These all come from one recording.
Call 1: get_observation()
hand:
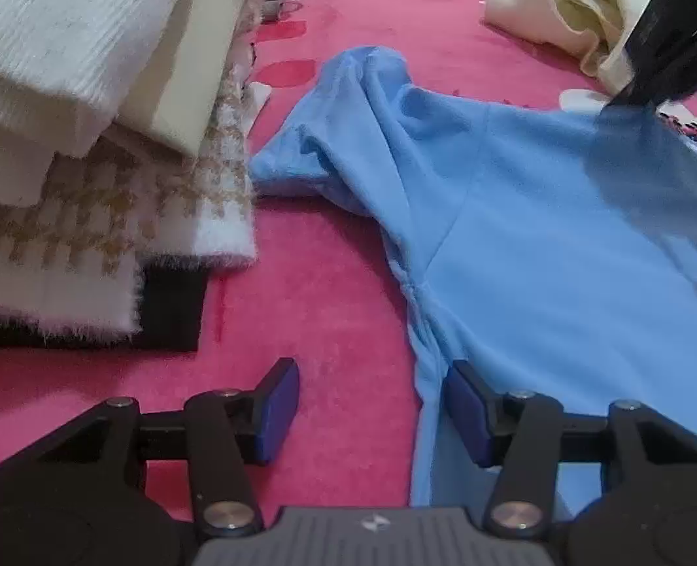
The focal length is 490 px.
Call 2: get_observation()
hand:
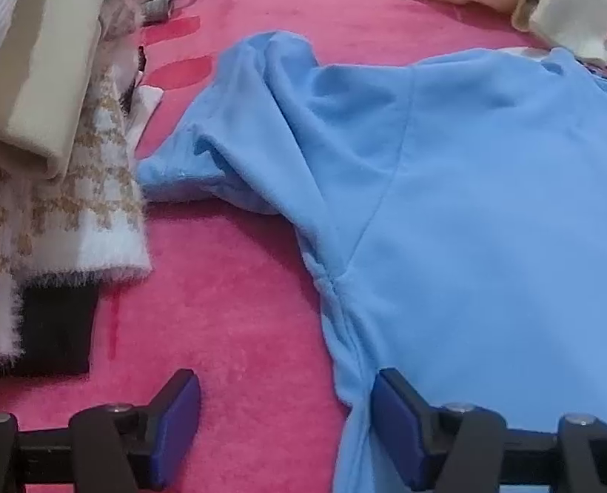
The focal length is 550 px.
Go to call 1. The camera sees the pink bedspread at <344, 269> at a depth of 8 inches.
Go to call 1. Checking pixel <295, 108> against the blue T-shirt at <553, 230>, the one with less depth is the blue T-shirt at <553, 230>.
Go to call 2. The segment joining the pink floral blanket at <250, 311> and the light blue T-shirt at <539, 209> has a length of 5 inches.
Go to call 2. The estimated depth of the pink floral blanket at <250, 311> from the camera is 7 inches.
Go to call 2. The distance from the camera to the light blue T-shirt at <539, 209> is 8 inches.
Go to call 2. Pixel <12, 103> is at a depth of 5 inches.
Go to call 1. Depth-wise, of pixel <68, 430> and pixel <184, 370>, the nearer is pixel <68, 430>.
